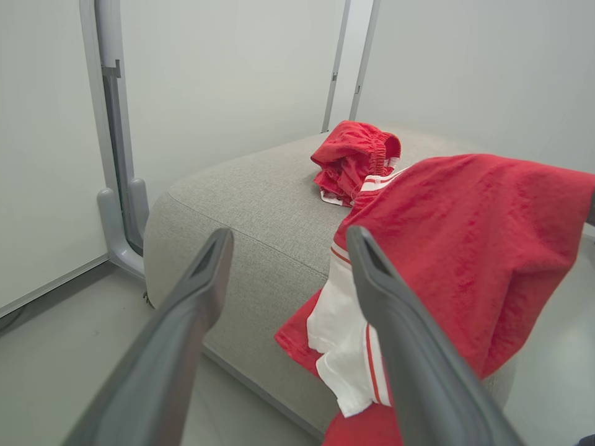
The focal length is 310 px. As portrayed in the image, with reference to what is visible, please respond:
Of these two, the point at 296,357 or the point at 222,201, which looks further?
the point at 222,201

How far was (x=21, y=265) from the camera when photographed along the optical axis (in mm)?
548

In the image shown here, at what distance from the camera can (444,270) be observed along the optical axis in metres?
0.204

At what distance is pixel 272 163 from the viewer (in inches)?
22.15

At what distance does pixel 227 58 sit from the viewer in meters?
0.813

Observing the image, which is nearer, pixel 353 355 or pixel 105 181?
pixel 353 355

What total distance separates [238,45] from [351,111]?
0.766m

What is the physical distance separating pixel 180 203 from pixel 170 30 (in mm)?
446

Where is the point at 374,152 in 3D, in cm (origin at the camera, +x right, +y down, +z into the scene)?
(10.0, -9.2, 39.0)

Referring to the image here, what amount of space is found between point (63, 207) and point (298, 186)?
0.473m

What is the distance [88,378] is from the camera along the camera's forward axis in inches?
21.08

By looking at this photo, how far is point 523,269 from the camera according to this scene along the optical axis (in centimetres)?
17.3

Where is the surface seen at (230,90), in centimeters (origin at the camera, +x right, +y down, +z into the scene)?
(-19.4, -38.8, 86.9)

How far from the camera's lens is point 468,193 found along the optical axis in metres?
0.205

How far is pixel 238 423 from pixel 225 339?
175 millimetres

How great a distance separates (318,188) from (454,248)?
300 millimetres

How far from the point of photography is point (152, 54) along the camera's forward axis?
63.4 cm

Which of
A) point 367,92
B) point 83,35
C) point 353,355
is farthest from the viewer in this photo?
point 367,92

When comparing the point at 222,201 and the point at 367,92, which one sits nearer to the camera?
the point at 222,201

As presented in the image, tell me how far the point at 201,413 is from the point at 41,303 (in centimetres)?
45.0

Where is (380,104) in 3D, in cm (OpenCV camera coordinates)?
(37.8, -54.1, 135.7)

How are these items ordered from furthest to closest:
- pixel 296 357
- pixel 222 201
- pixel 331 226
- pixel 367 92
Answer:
1. pixel 367 92
2. pixel 222 201
3. pixel 331 226
4. pixel 296 357

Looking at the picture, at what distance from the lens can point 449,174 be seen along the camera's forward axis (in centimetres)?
22.1
